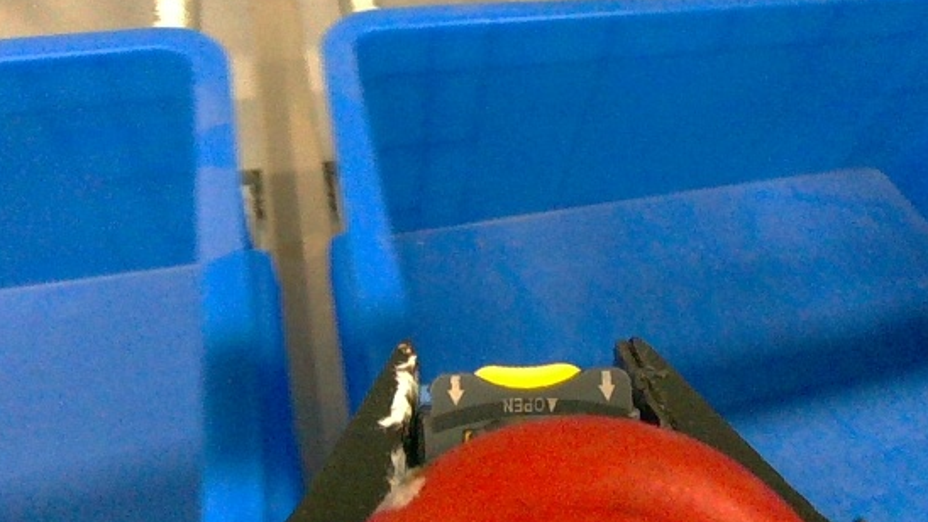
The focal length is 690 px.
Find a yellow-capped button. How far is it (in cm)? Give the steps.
Pixel: (537, 377)
Edges: (481, 377), (575, 375)
Apparent span = √((575 - 481)² + (377 - 375)²) = 94 px
Physical span ≈ 1.3 cm
Depth = focal length · physical span / apparent span = 690 · 1.3 / 94 = 9.5 cm
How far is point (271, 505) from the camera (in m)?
0.188
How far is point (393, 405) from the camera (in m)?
0.080
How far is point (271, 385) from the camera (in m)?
0.218
